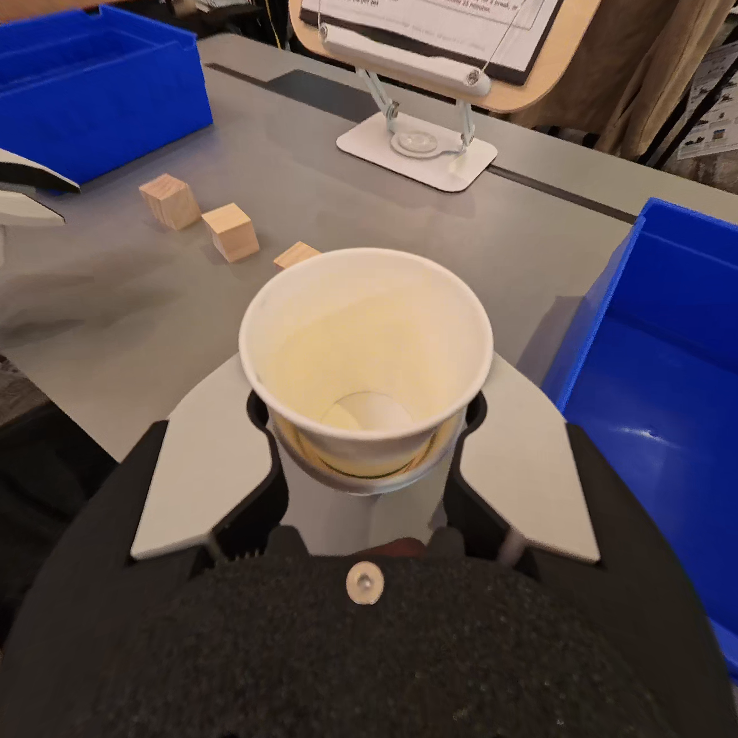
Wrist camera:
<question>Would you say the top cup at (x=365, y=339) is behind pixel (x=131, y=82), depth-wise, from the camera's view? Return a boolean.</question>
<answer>False</answer>
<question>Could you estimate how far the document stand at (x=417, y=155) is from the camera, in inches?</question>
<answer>It's about 18.6 inches away.</answer>
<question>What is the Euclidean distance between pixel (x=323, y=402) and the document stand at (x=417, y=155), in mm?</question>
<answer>My estimate is 480 millimetres.</answer>
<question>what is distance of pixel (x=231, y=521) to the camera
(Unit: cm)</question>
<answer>Approximately 6.2 centimetres.</answer>
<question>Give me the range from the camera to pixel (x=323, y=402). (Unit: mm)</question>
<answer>Around 152 millimetres.</answer>
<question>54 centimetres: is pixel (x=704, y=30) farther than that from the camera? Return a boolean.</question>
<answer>True</answer>
